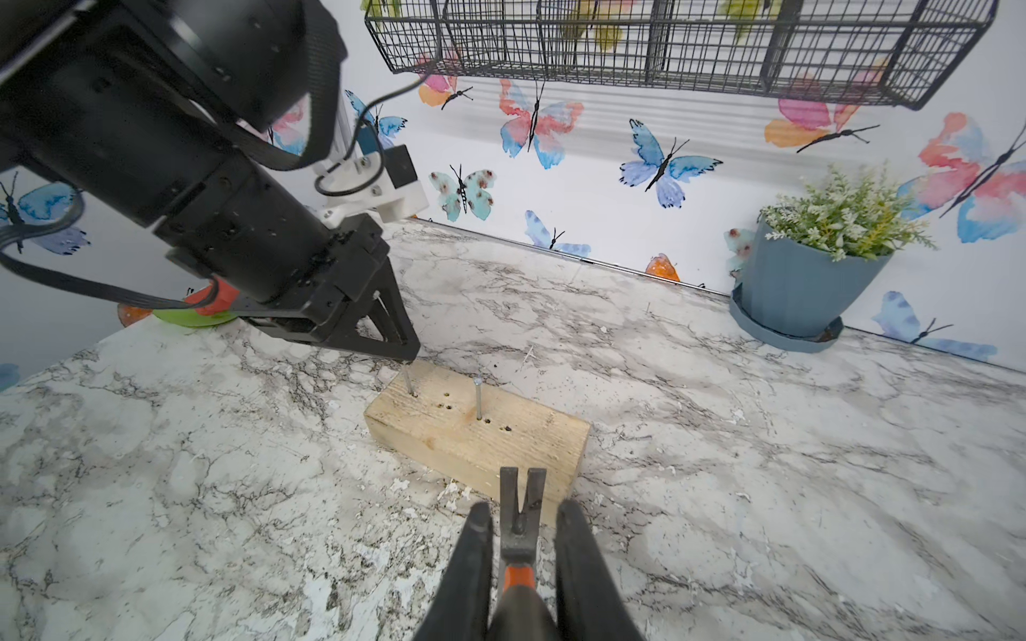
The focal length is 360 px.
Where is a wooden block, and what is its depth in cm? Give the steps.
Pixel: (429, 425)
Edges: (383, 390), (575, 476)
Size in pixels = √((575 − 383)² + (476 − 390)²) = 210 px
Real size ≈ 19.7 cm
Depth = focal length × real size / size in pixels = 360 × 19.7 / 210 = 33.8 cm
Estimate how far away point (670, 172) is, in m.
0.54
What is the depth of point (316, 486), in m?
0.33
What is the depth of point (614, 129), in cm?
54.5
